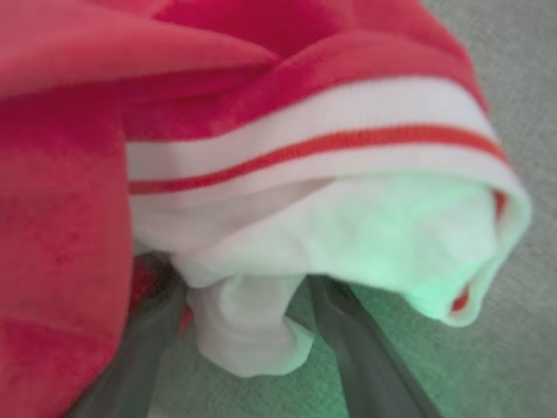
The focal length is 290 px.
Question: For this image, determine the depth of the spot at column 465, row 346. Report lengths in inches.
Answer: 3.8

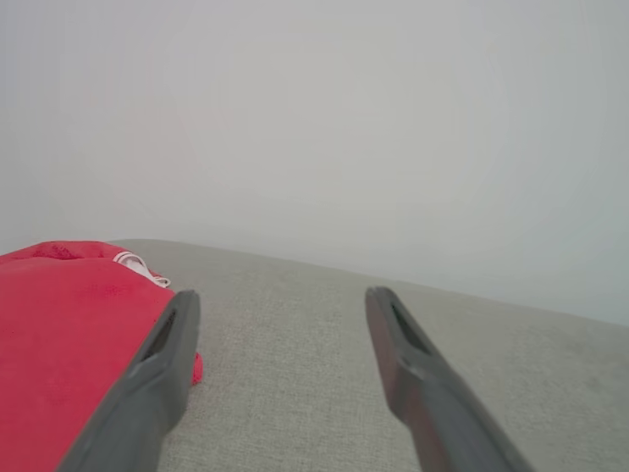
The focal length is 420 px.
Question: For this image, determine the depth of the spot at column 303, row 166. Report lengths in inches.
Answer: 24.3

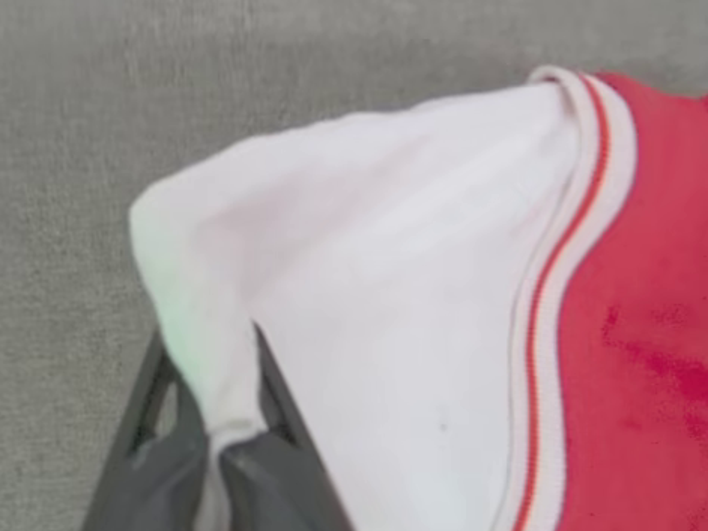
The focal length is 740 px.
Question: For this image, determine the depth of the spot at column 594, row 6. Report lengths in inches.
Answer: 10.0

